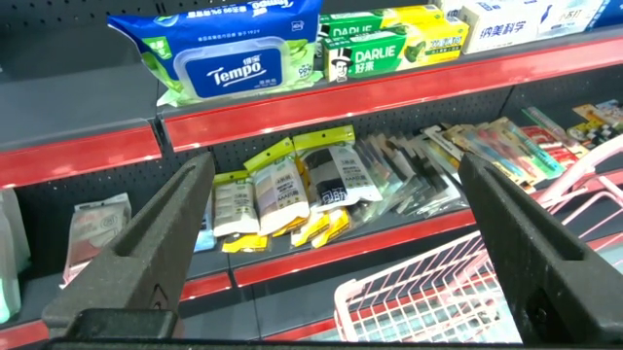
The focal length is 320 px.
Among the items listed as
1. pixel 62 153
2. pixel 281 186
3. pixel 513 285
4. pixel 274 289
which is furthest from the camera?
pixel 274 289

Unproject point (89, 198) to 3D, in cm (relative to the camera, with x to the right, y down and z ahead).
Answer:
(-51.9, 5.5, 75.4)

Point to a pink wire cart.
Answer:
(428, 297)

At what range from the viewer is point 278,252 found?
2.206 ft

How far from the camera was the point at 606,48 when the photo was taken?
456 mm

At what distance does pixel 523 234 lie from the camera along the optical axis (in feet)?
0.290

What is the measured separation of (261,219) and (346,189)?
192mm

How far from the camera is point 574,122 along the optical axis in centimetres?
93.4

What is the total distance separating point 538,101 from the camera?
939 mm

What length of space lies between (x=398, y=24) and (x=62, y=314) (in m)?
0.418

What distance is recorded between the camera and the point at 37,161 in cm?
33.7

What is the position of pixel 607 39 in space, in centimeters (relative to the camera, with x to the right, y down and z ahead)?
(42.2, -19.3, 45.2)

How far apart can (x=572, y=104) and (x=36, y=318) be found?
1463mm

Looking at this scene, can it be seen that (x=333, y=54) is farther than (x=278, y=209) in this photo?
No

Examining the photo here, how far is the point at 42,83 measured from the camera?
1.348 ft

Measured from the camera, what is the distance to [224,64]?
0.987ft

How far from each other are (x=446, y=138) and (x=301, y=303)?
2.067 ft

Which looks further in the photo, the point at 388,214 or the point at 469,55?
the point at 388,214
